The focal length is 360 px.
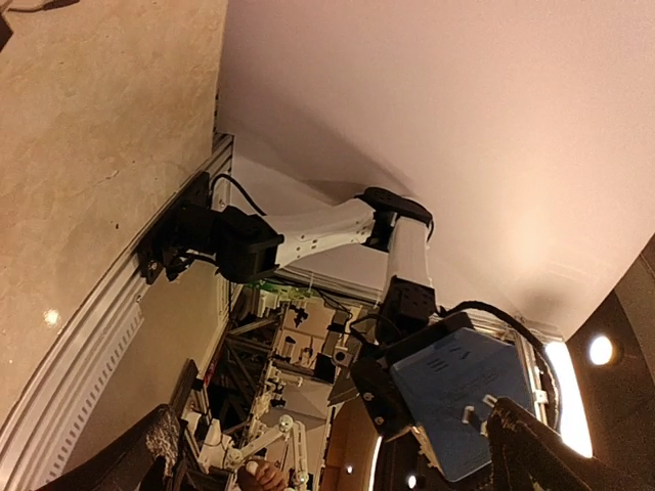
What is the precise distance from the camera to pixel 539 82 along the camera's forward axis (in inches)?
18.71

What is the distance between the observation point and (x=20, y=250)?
0.200 metres

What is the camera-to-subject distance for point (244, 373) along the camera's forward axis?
366.5cm

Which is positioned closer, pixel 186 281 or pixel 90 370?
pixel 90 370

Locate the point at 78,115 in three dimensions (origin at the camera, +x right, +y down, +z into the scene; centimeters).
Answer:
(-19.8, -10.4, 22.6)

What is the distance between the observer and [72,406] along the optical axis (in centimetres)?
29.1

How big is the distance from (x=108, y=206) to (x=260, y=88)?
35.1 cm

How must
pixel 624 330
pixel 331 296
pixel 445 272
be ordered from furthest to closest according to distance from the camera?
pixel 624 330 > pixel 331 296 > pixel 445 272

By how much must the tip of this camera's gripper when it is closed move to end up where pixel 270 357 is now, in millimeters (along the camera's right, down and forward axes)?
(-606, 1115, 3543)

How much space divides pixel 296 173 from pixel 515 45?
445 millimetres

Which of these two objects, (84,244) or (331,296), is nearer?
(84,244)

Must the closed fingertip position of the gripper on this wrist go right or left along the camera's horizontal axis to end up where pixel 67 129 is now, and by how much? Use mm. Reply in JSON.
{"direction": "left", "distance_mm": 203}

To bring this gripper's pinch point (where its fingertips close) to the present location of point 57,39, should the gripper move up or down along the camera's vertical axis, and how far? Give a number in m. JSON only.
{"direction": "up", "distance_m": 0.194}

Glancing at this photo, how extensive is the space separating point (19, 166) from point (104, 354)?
255 mm

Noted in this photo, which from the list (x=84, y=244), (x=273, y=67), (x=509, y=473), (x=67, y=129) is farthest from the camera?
(x=273, y=67)

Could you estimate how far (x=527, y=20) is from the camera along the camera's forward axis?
418 millimetres

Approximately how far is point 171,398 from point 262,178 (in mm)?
477

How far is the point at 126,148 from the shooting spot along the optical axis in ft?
1.033

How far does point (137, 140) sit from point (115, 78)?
0.277 ft

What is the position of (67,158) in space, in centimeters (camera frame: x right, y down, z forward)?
(-20.8, -7.0, 23.0)

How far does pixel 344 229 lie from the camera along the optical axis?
0.546 m

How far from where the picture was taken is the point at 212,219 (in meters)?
0.465

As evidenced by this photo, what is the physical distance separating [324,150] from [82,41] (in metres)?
0.463

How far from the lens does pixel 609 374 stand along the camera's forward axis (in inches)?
84.46

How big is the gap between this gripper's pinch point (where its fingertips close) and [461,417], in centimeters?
12.4

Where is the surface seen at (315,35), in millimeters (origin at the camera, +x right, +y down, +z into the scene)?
(-20, -326, 494)

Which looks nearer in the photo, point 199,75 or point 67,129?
point 67,129
